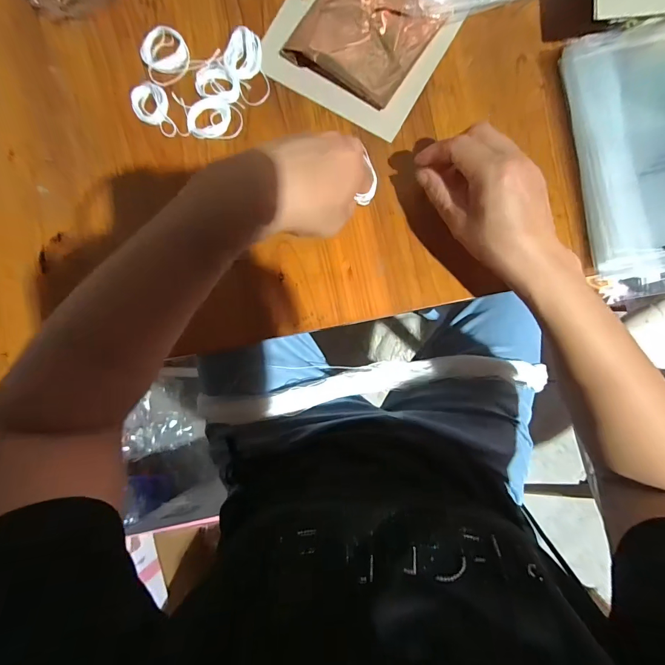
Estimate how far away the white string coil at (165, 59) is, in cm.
34.7
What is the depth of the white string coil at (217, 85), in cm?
34.3
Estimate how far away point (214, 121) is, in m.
0.34
